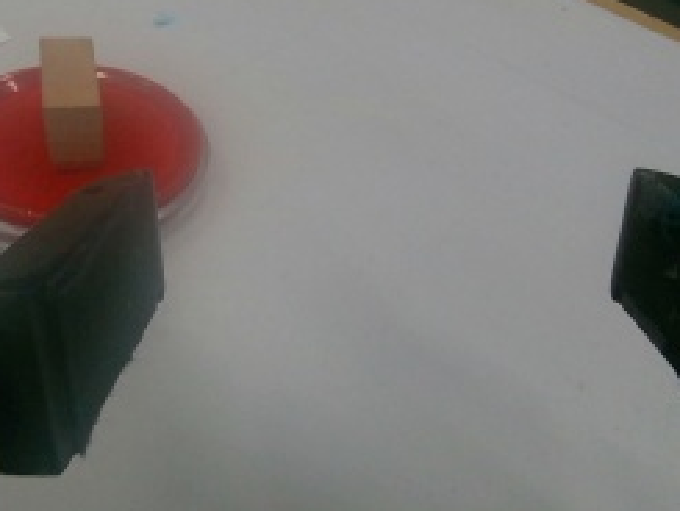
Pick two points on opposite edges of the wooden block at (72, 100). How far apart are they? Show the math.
Physical span ≈ 1.4 cm
Opposite edges: (42, 103), (97, 99)
Apparent span = √((97 − 42)² + (103 − 99)²) = 55 px
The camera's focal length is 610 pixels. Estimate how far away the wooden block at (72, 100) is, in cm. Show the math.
Distance from the camera = focal length × physical span ÷ apparent span = 610 × 1.4 ÷ 55 = 15.5 cm
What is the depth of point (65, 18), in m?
0.258
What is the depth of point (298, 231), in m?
0.201
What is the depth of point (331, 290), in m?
0.186
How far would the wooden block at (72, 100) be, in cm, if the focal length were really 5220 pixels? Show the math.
Distance from the camera = focal length × physical span ÷ apparent span = 5220 × 1.4 ÷ 55 = 132.9 cm
